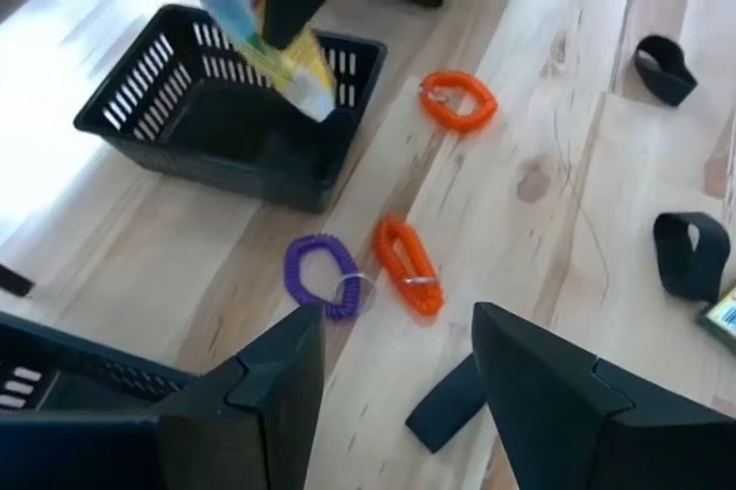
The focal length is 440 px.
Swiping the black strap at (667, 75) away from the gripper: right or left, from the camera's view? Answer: right
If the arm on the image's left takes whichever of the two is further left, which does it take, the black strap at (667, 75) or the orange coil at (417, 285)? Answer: the orange coil
